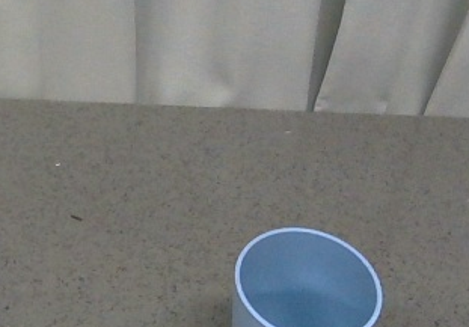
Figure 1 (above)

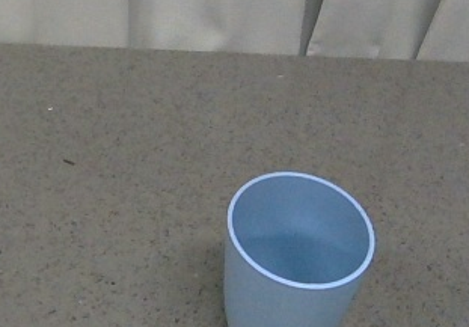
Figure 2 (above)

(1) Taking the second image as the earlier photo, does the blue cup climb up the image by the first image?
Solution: no
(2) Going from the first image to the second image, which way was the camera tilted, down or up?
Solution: down
